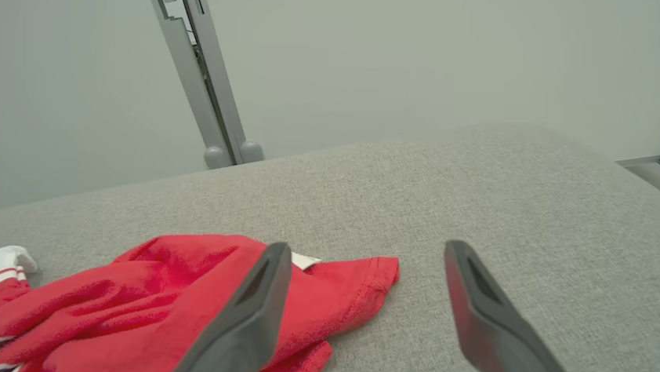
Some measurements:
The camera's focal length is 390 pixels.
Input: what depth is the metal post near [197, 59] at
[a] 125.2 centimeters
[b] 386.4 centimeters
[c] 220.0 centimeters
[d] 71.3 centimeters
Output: [d] 71.3 centimeters
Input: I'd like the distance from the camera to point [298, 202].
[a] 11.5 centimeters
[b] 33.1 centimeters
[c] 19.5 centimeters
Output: [b] 33.1 centimeters
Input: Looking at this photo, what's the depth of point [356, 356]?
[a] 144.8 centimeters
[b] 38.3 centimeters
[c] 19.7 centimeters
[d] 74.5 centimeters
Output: [c] 19.7 centimeters
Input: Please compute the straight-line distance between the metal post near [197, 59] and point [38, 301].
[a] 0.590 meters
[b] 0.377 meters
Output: [a] 0.590 meters
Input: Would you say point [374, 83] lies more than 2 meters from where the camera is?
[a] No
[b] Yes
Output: [a] No
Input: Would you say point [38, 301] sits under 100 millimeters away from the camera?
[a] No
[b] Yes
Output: [a] No
